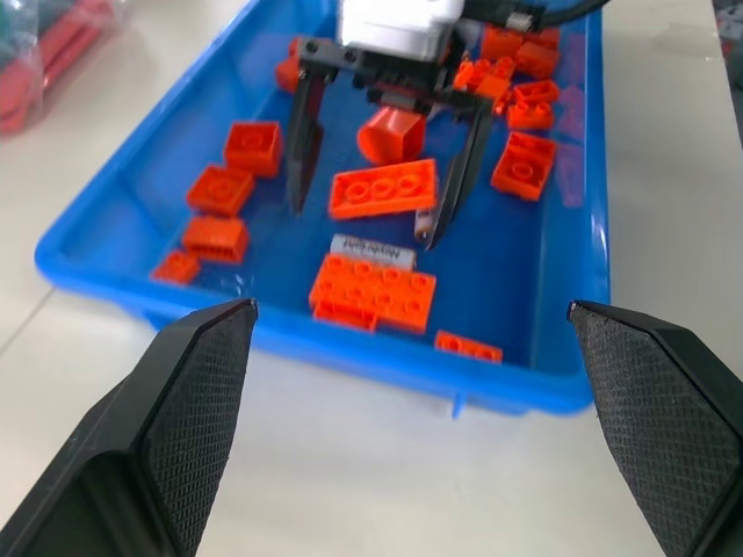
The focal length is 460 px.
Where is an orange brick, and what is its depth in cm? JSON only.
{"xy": [398, 188], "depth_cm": 25.5}
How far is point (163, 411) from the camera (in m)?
0.06
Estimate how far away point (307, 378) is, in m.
0.22
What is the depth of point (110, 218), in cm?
21.1
